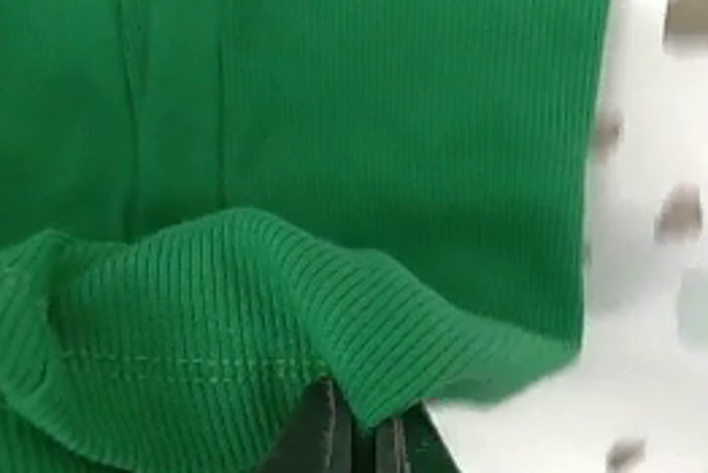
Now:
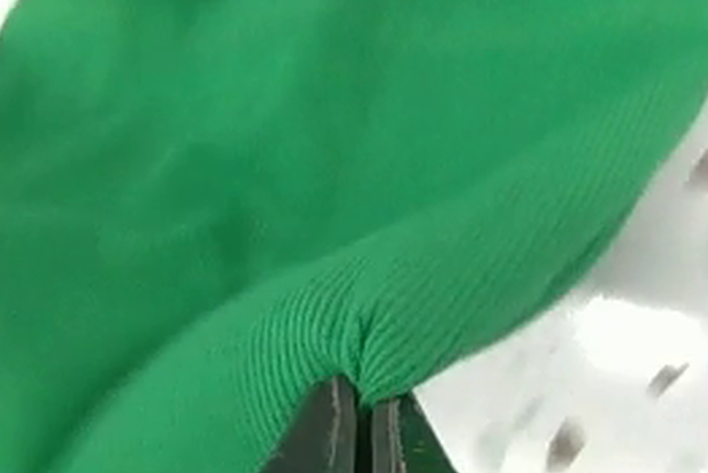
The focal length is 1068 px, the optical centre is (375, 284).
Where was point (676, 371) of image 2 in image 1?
[632, 450]
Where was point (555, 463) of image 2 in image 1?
out of view
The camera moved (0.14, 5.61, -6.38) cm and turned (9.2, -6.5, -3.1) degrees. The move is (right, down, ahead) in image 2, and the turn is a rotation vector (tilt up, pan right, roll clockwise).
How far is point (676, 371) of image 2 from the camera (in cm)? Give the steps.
In image 1: (632, 450)
Lens distortion: small
Corrected for the turn = (632, 450) rotated by (-9.2, 6.5, 3.1) degrees = (763, 660)
Shift in y = 660 - 371 = 289 px
Pixels from centre = 660 - 284 = 376 px
Depth = (focal length · move down - pixels from centre · move ahead) / shift = (1068 · 5.61 - 376 · (-6.38)) / 289 = (5991.48 - (-2398.88)) / 289 = 8390.36 / 289 = 29.0 cm
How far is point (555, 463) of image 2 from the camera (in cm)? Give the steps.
In image 1: out of view, so can't triangulate
Estimated depth ≈ 30.4 cm
